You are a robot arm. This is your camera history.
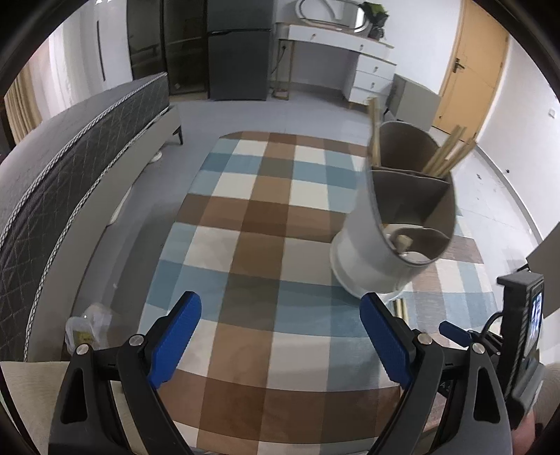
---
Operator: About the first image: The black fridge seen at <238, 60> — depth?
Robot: 1215 mm
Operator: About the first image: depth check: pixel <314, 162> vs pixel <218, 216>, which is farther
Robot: Pixel <314, 162>
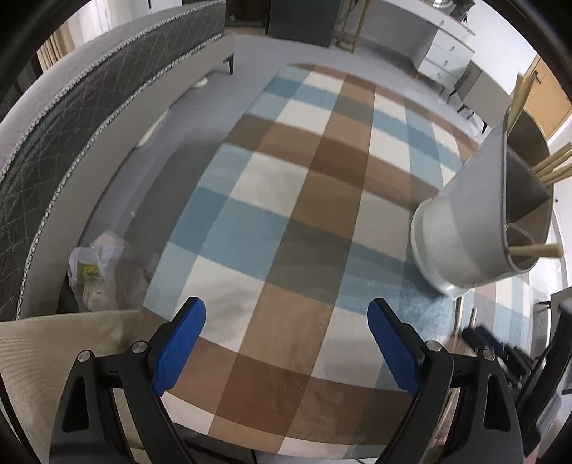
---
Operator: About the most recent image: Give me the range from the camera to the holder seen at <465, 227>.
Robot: 132 mm
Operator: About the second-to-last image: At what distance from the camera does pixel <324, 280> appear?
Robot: 261 mm
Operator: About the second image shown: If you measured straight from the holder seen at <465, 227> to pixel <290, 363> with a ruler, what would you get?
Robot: 178 mm
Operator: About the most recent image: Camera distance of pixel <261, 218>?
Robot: 198 mm
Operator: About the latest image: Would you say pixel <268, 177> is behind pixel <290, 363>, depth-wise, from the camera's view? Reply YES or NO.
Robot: YES
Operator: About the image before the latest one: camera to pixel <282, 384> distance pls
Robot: 186 mm
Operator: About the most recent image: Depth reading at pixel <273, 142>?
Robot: 233 mm
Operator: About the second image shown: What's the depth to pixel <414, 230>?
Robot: 208 mm
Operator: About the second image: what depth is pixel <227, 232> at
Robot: 190 mm
